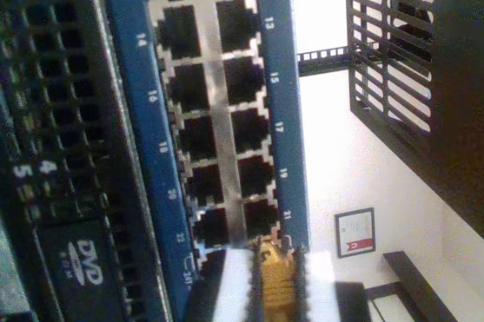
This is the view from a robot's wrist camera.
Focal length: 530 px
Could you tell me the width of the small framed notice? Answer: Approximately 0.30 m.
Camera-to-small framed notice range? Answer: Approximately 3.98 m.
